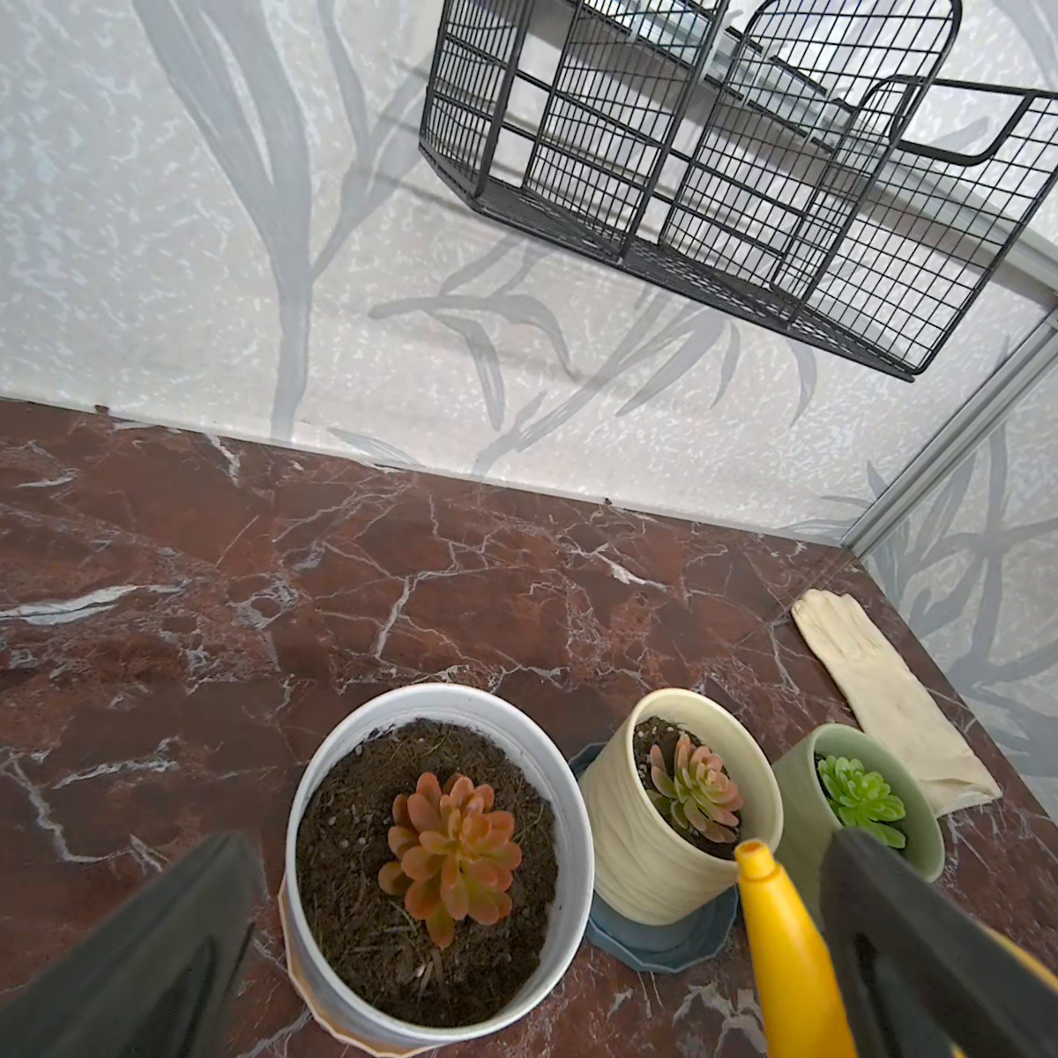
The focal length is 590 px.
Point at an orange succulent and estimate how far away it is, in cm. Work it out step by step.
Position in the image: (449, 839)
Edge pixels: (390, 848), (511, 874)
Size in the image = √((511 - 390)² + (874 - 848)²) = 124 px
True size ≈ 5.2 cm
Depth = focal length × true size / size in the image = 590 × 5.2 / 124 = 24.7 cm
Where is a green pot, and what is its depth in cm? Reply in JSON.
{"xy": [808, 831], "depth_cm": 38.1}
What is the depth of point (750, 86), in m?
0.450
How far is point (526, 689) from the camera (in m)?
0.464
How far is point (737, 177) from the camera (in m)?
0.498
